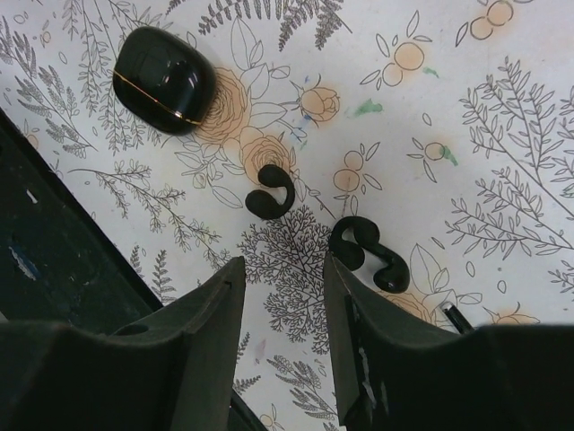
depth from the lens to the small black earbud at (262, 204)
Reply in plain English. The small black earbud at (262, 204) is at a depth of 0.18 m.
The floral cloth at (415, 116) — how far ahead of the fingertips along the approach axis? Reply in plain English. Projected onto the approach axis, the distance from the fingertips to the floral cloth comes to 0.06 m.
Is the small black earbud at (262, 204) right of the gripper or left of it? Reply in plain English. From the hand's current position, the small black earbud at (262, 204) is to the left.
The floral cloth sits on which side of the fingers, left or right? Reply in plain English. To center on the floral cloth, the arm must translate right.
